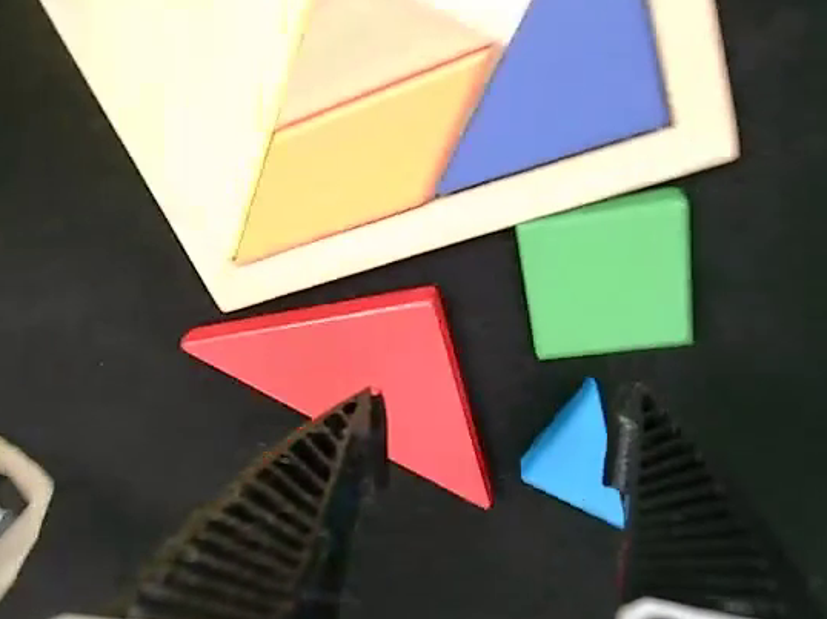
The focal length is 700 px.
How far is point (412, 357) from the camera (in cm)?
18.2
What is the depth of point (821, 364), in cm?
18.5
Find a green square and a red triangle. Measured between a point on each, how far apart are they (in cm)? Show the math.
Green square: at (607, 263), depth ≈ 16.8 cm
Red triangle: at (306, 358), depth ≈ 18.4 cm
Difference in the image plane ≈ 7.9 cm
Depth difference = 18.4 - 16.8 = 1.6 cm
Distance = √(difference in the image plane² + depth difference²) = √(7.9² + 1.6²) = 8.1 cm
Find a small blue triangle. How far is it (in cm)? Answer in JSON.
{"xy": [563, 463], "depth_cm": 19.8}
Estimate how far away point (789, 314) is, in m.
0.179
